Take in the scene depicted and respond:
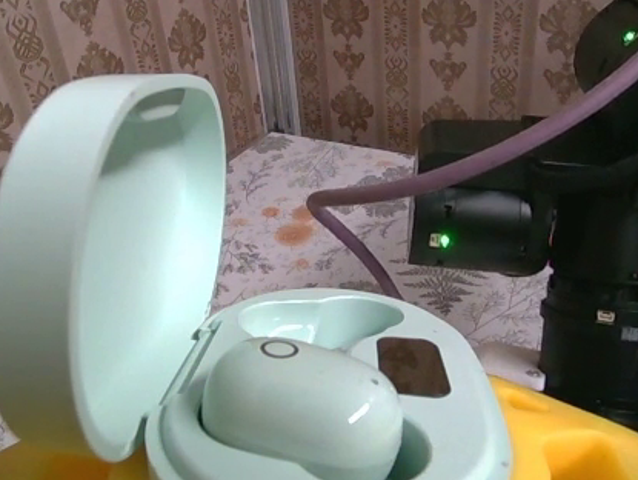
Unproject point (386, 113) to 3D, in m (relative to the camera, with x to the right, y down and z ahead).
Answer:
(0.093, -0.176, 0.819)

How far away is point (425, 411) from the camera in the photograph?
0.236ft

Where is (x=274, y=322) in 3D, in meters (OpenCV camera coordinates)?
(-0.007, 0.013, 0.099)

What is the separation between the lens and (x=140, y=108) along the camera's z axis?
70 mm

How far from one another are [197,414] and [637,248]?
248 mm

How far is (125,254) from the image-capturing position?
0.08 meters

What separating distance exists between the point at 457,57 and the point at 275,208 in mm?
293

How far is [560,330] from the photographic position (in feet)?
0.94

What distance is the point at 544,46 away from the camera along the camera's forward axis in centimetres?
66.3

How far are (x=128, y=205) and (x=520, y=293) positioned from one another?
487mm

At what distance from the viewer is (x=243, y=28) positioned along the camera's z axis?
80.5 cm

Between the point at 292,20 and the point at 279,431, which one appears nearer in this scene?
the point at 279,431

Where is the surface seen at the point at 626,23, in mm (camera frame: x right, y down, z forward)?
(128, -90, 242)

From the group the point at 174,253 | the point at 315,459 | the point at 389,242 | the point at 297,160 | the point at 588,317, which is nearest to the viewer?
the point at 315,459

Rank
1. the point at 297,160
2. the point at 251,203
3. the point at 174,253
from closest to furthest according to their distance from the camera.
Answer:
the point at 174,253
the point at 251,203
the point at 297,160

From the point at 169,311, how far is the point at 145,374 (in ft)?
0.05

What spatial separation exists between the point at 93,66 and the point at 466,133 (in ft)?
1.55

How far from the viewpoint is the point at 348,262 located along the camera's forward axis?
580 mm

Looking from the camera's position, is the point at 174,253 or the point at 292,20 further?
the point at 292,20

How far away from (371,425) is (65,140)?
0.137 ft

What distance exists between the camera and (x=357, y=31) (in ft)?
2.54

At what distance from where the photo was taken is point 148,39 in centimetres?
66.7

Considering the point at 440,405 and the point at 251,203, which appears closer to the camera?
the point at 440,405
